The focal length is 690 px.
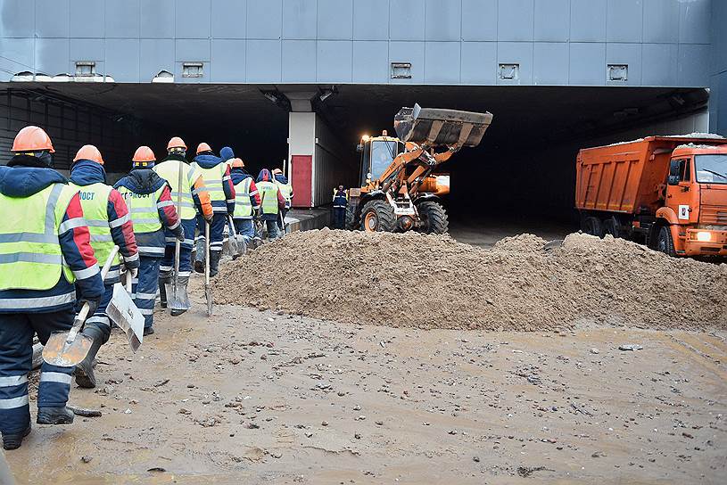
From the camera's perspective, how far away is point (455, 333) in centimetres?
847

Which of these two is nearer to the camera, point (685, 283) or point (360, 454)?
point (360, 454)

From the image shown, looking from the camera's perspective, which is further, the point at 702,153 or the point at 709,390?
the point at 702,153

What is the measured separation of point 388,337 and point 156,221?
116 inches

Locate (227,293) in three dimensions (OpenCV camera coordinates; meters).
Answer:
(-1.95, 0.74, 9.98)

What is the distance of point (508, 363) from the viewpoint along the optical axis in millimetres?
7227

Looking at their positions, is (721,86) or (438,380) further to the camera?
(721,86)

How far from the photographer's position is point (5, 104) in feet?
81.3

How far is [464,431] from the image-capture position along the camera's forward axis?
520cm

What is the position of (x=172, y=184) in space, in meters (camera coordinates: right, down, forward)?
(-2.44, -0.73, 8.84)

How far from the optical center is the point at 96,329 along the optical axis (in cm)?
523

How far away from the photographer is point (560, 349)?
7945mm

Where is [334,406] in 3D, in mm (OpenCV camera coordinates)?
(-233, 1345, 5656)

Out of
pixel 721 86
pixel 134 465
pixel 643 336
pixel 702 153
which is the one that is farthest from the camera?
pixel 721 86

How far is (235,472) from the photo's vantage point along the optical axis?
4.27 meters

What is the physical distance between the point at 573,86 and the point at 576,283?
48.0 feet

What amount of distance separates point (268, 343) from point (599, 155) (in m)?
15.1

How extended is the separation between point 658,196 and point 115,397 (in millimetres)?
14356

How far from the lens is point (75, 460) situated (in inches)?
173

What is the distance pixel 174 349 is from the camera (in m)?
7.29

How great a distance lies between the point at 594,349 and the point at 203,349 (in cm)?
441

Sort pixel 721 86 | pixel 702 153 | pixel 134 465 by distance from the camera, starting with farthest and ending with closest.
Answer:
pixel 721 86 → pixel 702 153 → pixel 134 465

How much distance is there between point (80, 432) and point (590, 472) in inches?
136
